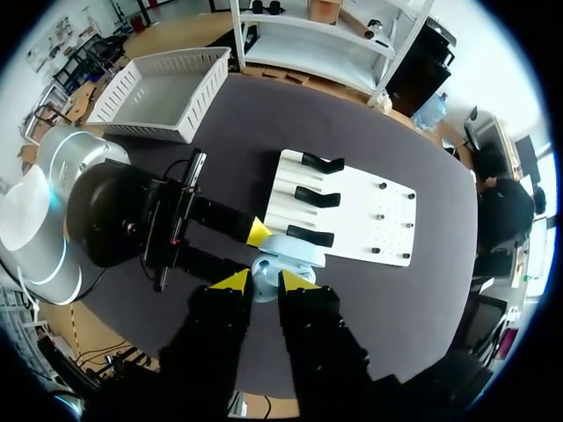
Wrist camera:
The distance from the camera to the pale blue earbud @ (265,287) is 4.6 inches.
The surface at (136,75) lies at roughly 13.4 inches from the camera.
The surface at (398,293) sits 10.7 inches from the camera.
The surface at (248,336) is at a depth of 10.1 inches.
